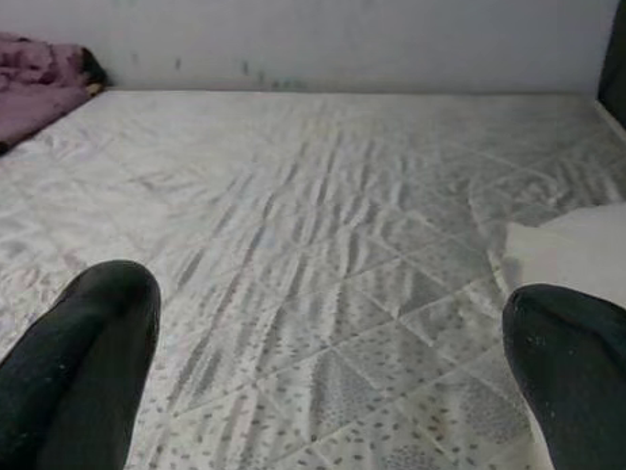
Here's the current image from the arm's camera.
How far from pixel (201, 312) is pixel (366, 352) (centimetres)? Roughly is fine.
Answer:
21 centimeters
Pixel (201, 312) is less than 51 centimeters from camera, true? (Y/N)
Answer:
N
From where the camera stands, is pixel (491, 195) or pixel (255, 126) closer?
Answer:
pixel (491, 195)
